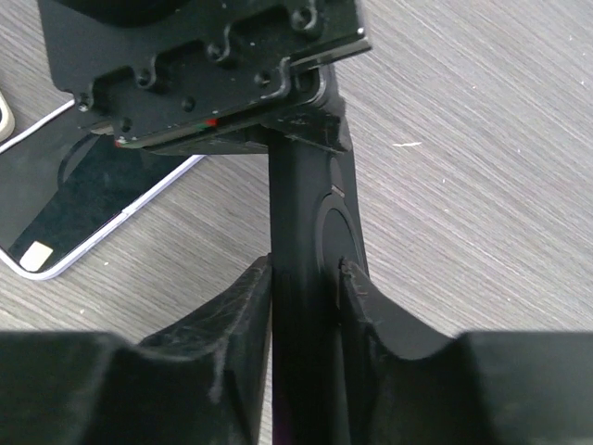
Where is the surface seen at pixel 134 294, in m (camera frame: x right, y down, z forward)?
(-0.098, 0.044, 0.247)

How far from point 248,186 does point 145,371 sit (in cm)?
24.0

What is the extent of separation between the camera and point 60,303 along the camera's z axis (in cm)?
23.7

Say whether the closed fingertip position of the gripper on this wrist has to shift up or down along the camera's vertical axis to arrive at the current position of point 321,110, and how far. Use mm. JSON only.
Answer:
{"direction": "up", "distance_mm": 48}

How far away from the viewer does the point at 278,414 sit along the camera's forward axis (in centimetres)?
12.2

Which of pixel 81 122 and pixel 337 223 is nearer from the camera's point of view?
pixel 81 122

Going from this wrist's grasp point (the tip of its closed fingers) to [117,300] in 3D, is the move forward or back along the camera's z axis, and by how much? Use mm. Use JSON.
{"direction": "forward", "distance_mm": 95}

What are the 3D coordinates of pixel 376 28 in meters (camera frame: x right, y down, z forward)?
(0.069, -0.165, 0.337)

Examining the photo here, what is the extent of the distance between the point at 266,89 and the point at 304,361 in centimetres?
8.0

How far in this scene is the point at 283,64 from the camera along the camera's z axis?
0.088 meters

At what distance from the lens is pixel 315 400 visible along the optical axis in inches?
4.74

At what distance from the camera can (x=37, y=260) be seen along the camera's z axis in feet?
0.753

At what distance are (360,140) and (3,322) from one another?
258 mm

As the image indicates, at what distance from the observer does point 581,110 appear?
38.0cm

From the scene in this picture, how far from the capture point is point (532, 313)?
0.316 m

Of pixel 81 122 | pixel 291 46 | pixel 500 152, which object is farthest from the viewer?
pixel 500 152

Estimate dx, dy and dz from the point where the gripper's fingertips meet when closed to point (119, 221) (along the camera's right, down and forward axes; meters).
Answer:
(-0.110, -0.018, 0.096)

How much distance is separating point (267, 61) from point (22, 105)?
0.772ft

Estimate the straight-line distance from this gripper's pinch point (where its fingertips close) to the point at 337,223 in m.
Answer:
0.022

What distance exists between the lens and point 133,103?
0.339 feet

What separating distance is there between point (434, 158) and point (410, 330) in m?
0.269

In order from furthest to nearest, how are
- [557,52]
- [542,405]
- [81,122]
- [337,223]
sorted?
[557,52] > [337,223] > [81,122] > [542,405]

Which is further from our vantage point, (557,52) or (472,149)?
(557,52)

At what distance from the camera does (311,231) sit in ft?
0.436

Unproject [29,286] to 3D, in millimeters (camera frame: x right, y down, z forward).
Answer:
(-153, 37, 235)

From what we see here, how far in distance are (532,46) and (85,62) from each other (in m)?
0.420

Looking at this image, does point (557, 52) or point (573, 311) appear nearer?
point (573, 311)
